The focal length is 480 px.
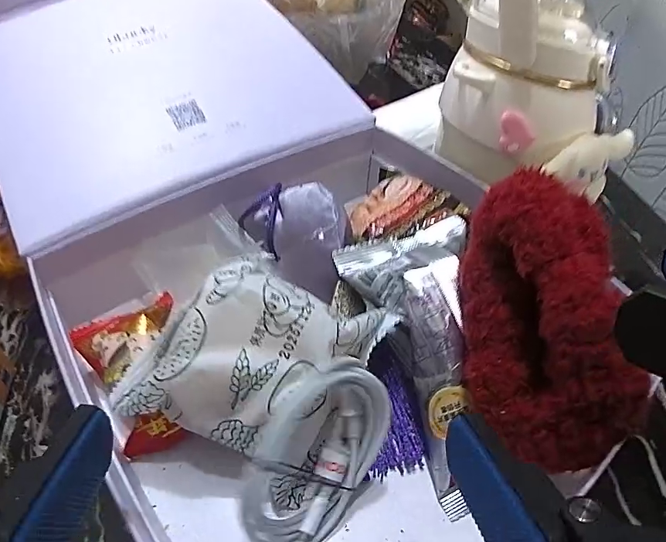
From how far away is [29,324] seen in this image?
23.2 centimetres

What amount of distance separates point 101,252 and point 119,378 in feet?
0.23

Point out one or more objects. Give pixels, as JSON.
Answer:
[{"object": "box", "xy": [85, 383]}, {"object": "cable", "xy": [316, 454]}]

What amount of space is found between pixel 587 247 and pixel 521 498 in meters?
0.09

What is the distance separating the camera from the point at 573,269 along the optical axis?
0.13 metres

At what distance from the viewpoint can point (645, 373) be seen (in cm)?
12.9

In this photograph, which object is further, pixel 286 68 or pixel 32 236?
pixel 286 68

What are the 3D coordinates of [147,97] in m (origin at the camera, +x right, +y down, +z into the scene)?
(-0.105, -0.102, 0.248)

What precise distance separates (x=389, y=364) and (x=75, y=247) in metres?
0.16

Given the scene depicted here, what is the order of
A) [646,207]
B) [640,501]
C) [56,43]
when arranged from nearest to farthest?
[640,501] → [56,43] → [646,207]

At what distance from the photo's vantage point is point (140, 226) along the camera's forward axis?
0.22 meters

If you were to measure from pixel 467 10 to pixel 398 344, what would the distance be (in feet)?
0.61

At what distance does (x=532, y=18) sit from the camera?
189 mm

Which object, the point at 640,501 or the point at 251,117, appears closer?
the point at 640,501

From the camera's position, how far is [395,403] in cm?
20.1

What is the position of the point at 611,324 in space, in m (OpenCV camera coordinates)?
(0.083, 0.015, 0.122)

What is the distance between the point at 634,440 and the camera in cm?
20.1

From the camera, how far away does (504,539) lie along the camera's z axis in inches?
3.16
